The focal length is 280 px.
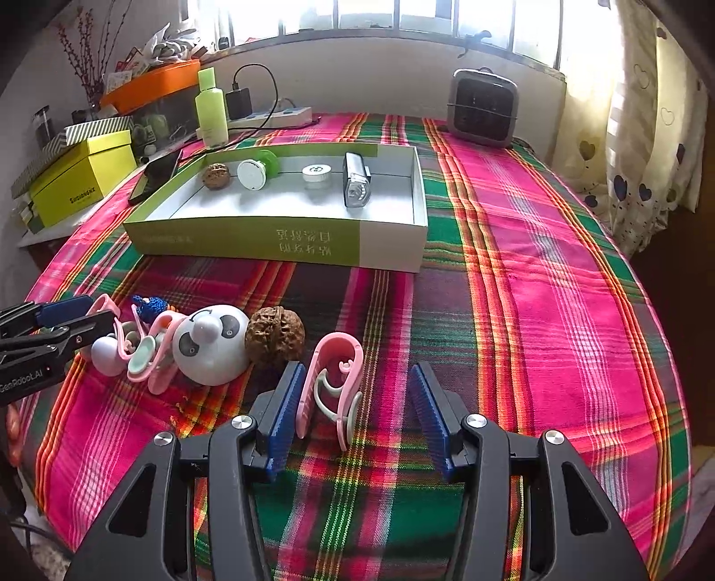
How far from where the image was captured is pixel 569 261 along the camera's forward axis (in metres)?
0.182

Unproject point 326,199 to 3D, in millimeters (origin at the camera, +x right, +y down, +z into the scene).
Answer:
(-26, -89, 230)

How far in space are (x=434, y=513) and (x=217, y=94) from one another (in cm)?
55.9

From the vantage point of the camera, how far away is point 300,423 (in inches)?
3.90

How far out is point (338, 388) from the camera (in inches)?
4.58

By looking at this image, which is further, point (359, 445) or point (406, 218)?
point (406, 218)

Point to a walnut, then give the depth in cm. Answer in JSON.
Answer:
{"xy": [275, 338], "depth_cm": 11.7}

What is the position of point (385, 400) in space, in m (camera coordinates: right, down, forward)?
(0.014, 0.046, 0.119)

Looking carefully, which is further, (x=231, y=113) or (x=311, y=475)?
(x=231, y=113)

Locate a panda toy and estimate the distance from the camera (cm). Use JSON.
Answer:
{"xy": [210, 344], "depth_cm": 11.6}

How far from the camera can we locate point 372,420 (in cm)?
11.3

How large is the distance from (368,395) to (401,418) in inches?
0.74

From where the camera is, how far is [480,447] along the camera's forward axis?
64 mm

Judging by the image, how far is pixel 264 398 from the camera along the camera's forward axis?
0.089m

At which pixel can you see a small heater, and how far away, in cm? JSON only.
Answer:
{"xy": [485, 107], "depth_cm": 32.6}

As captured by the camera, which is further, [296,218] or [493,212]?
[493,212]

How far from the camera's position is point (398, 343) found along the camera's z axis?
139 millimetres

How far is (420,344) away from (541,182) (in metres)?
0.333

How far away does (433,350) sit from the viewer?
13.5 centimetres

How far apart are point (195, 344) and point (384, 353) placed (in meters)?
0.094
